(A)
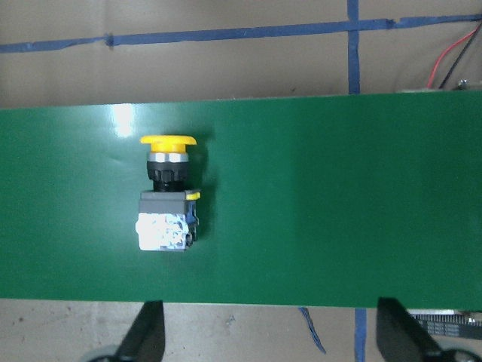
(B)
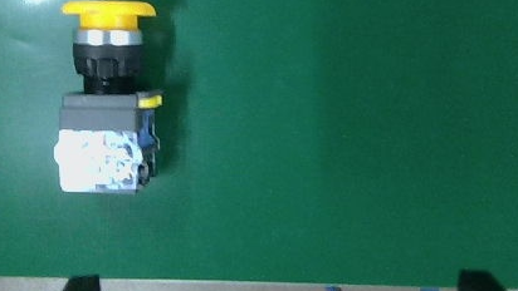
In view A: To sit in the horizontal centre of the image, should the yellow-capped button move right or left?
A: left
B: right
B
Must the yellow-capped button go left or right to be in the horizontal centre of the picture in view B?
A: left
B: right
B
